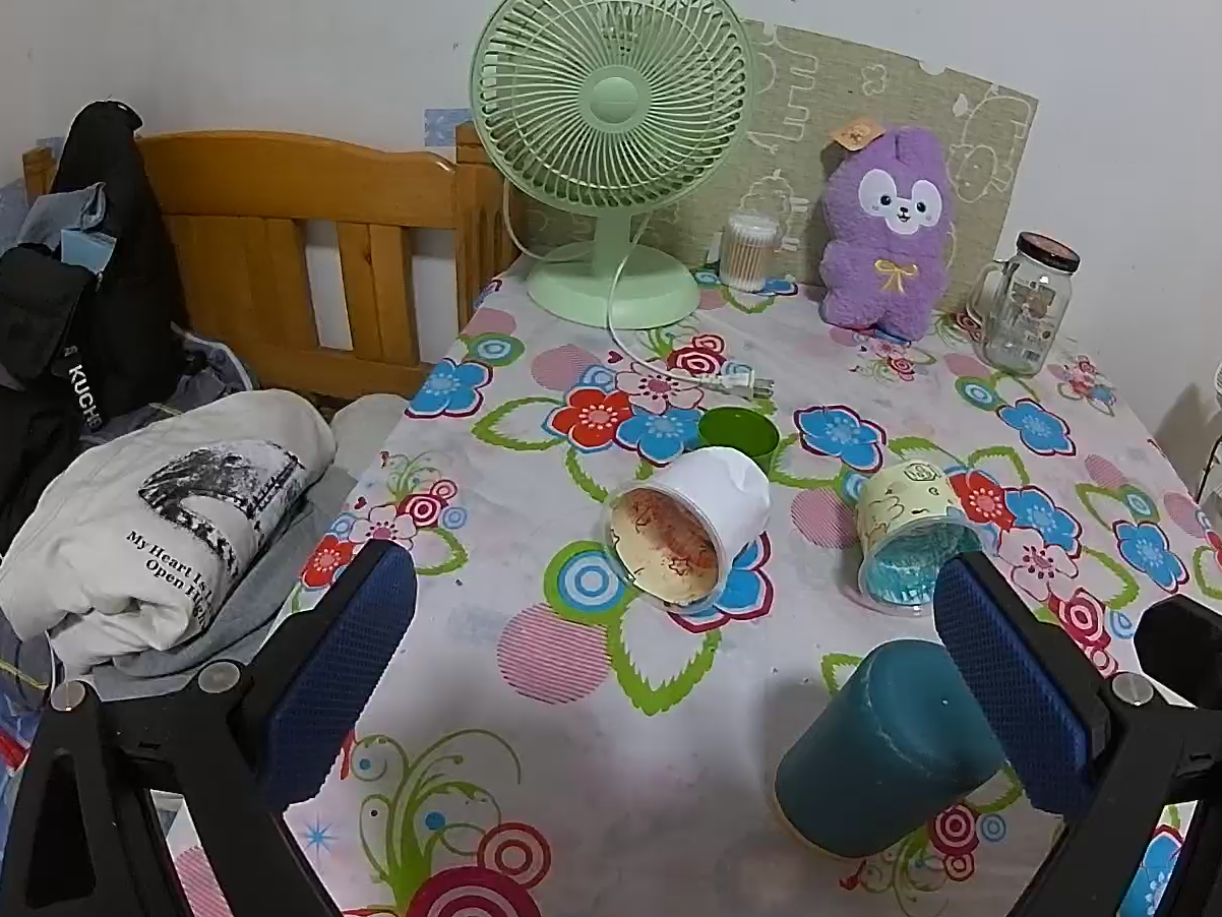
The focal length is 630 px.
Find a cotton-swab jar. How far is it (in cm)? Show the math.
Location: (746, 238)
Endpoints: (737, 289), (757, 213)
Size in the image = sqrt((757 - 737)^2 + (289 - 213)^2) = 79 px
Actual size: about 8.6 cm
Distance = focal length * actual size / size in the image = 630 * 8.6 / 79 = 68.6 cm
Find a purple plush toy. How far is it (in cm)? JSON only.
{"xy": [888, 200], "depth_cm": 58.6}
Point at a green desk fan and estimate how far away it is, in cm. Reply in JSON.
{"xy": [611, 72], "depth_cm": 41.1}
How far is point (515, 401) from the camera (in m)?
0.457
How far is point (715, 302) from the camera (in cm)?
64.4
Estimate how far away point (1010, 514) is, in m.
0.411
